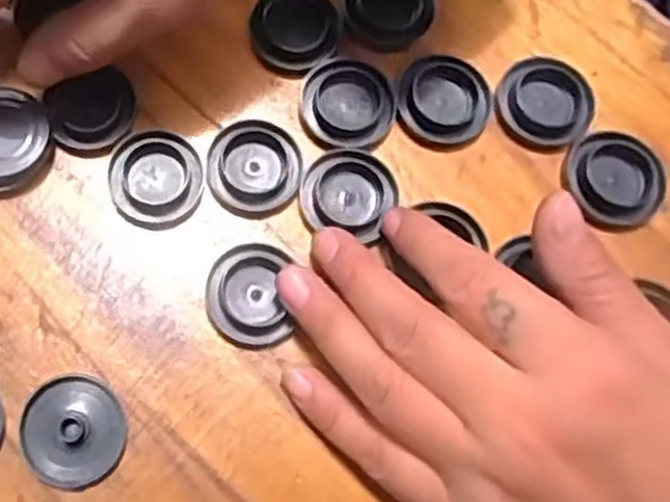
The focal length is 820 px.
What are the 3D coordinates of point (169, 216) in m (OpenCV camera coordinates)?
(-0.056, -0.011, 0.274)

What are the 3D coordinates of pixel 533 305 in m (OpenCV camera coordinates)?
(0.052, 0.014, 0.241)

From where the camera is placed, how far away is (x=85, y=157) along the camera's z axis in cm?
27.5

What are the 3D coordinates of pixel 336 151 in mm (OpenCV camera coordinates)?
(0, -35, 287)

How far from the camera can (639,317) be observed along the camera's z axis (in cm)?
25.6

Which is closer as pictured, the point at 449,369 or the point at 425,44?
the point at 449,369

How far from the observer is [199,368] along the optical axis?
10.55 inches

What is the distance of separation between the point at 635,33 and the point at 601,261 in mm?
110

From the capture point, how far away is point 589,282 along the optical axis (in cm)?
25.6

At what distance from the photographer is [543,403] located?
9.25 inches

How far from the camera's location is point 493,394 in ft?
0.78

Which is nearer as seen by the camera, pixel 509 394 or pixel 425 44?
pixel 509 394

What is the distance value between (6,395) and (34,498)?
3.3cm

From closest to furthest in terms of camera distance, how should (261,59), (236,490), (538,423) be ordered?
(538,423) → (236,490) → (261,59)

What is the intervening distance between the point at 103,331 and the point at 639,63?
0.707 ft

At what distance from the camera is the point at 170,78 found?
0.29 metres

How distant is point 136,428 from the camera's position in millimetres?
260

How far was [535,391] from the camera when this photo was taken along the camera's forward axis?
0.24m

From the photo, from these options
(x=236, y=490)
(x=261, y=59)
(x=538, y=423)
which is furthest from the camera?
(x=261, y=59)

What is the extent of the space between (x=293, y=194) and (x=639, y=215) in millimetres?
116

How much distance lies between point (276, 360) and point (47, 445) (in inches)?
3.06

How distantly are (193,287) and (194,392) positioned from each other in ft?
0.11
